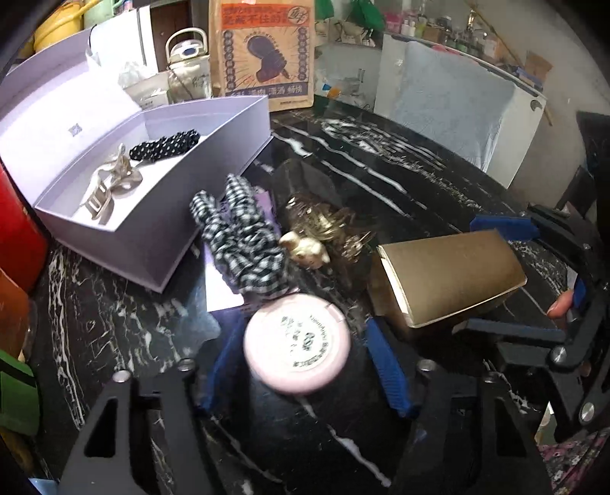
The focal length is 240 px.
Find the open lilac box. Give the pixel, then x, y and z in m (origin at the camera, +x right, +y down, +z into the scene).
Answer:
[159,213], at (-0.087, -0.027, 0.121)

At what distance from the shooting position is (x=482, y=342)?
2.67 inches

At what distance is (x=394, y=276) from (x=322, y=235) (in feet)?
0.125

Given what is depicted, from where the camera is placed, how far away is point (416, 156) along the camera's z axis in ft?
0.818

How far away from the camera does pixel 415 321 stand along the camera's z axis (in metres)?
0.087

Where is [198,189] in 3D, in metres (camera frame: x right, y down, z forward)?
(-0.077, -0.050, 0.154)

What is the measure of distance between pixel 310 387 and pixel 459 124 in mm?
878

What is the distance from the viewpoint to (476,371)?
103 mm

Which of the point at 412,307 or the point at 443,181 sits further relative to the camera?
the point at 443,181

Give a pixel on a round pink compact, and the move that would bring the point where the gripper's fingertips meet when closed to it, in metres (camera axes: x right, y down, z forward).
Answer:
(297, 348), offset (-0.002, 0.004, -0.034)

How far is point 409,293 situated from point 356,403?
6.1 cm

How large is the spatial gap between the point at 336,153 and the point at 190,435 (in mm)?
263

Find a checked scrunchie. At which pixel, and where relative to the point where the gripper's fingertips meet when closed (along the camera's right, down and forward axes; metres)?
(243, 244), offset (-0.028, -0.041, -0.022)

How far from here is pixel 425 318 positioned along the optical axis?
0.287 ft

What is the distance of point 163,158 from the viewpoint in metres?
0.239

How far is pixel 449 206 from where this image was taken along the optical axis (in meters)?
0.191

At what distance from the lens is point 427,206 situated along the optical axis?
0.189 meters

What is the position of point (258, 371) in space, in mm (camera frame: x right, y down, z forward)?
(-20, 49, 91)

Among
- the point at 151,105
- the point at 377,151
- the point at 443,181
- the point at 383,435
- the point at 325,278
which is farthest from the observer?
the point at 151,105

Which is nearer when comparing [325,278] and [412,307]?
[412,307]
